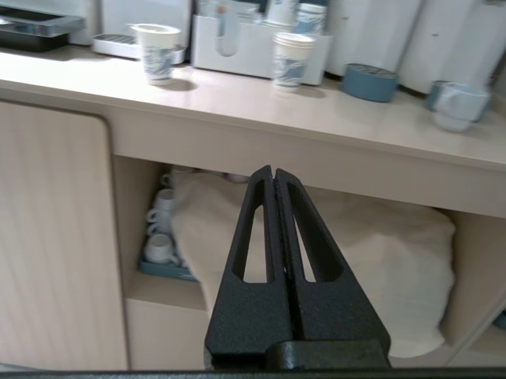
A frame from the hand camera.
**Question:** What gripper opening do I need for the white cup near (160, 251)? (in cm)
**Answer:** 7.5cm

**Question:** Which object lies further away from the lens, the white organiser near (249, 62) or the white cup near (160, 251)?
**Answer:** the white cup

**Question:** How far off is the white cloth near (392, 235) from whoever took this picture? (in cm)
**Answer:** 80.4cm

